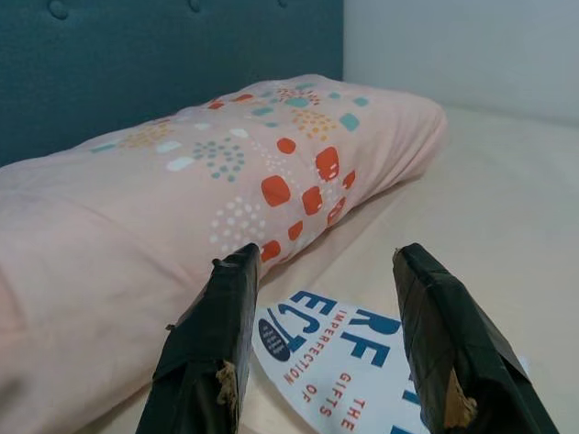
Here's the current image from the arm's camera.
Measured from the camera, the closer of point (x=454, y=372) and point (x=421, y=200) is point (x=454, y=372).
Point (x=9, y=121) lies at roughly 18 inches from the camera.
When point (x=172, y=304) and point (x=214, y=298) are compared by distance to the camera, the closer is point (x=214, y=298).
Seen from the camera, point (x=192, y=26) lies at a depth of 24 inches.
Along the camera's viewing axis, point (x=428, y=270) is 3 inches out.
